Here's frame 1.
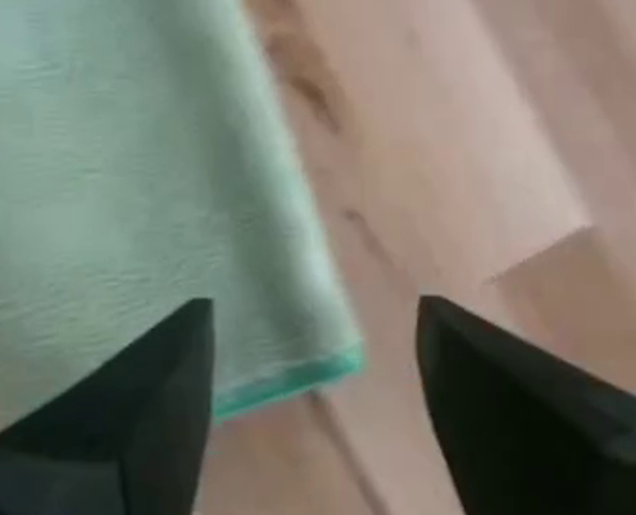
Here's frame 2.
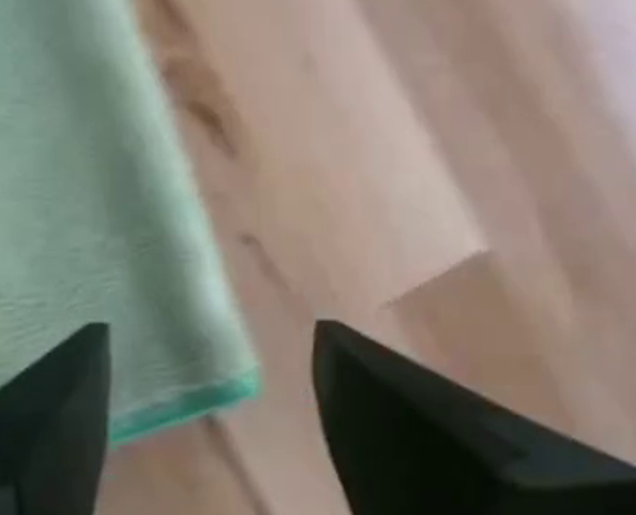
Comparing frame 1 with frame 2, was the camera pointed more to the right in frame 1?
No.
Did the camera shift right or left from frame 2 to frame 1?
Left.
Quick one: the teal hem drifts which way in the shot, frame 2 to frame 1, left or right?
Right.
